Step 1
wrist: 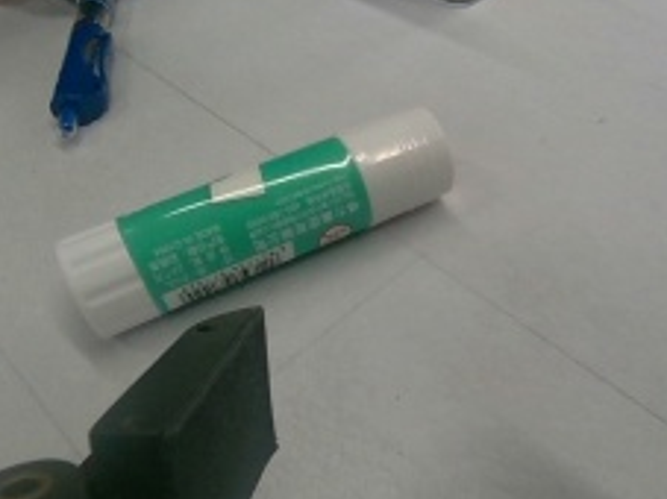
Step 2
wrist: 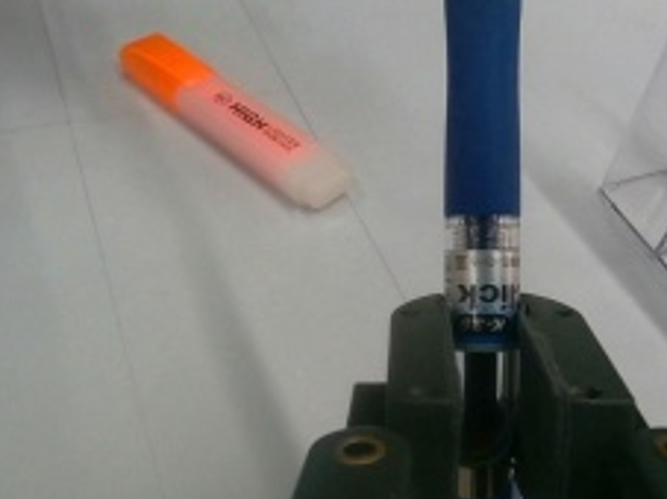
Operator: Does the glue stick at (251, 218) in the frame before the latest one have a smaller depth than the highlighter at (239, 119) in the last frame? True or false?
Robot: True.
